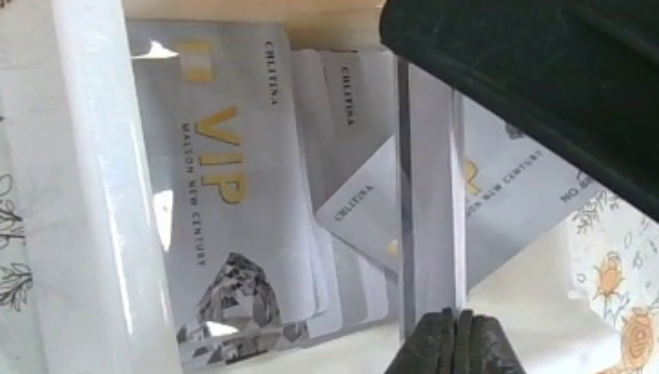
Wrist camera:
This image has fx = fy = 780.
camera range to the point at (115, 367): 14.0cm
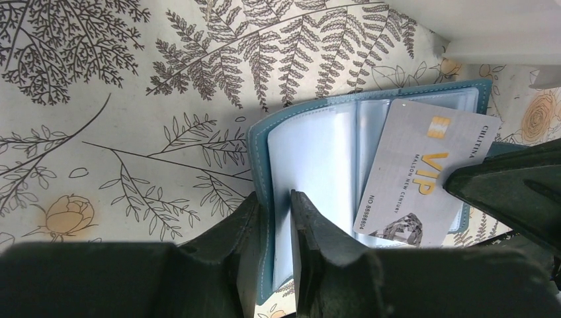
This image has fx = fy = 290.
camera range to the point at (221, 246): 7.5cm
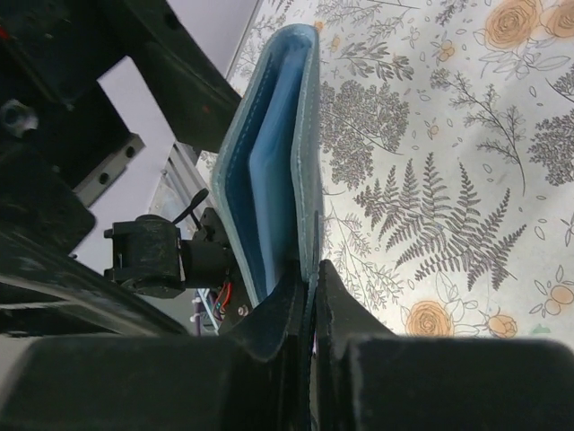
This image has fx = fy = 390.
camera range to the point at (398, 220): 33.3cm
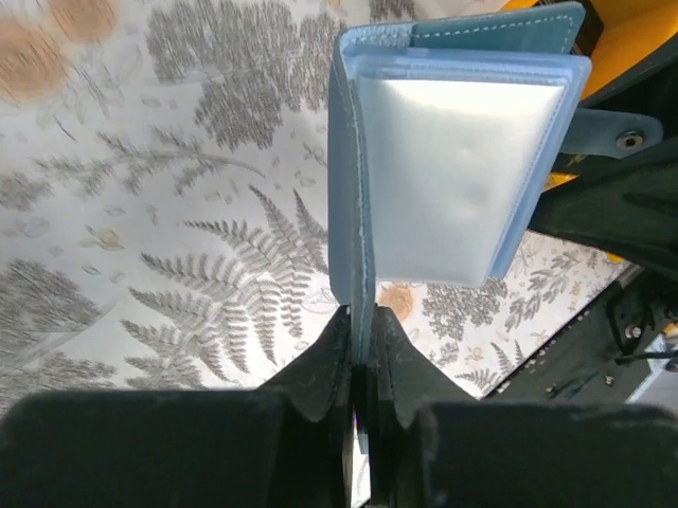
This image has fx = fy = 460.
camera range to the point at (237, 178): 27.7cm
